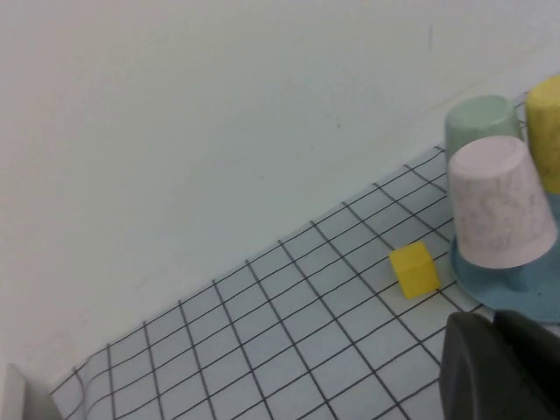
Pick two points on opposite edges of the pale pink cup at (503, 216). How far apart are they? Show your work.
Real span ≈ 10.9 cm
Edge pixels: (490, 137), (512, 266)
Span in pixels = √((512 − 490)² + (266 − 137)²) = 131 px
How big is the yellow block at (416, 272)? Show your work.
Real span ≈ 5.1 cm
Edge pixels: (406, 247), (424, 292)
Span in pixels = √((424 − 406)² + (292 − 247)²) = 48 px
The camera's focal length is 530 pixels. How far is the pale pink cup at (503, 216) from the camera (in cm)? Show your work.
Depth = focal length × real span ÷ span in pixels = 530 × 10.9 ÷ 131 = 44.1 cm
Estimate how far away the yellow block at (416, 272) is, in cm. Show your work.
Depth = focal length × real span ÷ span in pixels = 530 × 5.1 ÷ 48 = 56.3 cm
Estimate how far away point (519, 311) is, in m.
0.50
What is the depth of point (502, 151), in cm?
42.8
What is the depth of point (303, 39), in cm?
64.9
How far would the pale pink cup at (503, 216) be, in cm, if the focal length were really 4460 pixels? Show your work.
Depth = focal length × real span ÷ span in pixels = 4460 × 10.9 ÷ 131 = 371.1 cm
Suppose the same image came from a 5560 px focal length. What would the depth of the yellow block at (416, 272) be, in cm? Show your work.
Depth = focal length × real span ÷ span in pixels = 5560 × 5.1 ÷ 48 = 590.7 cm
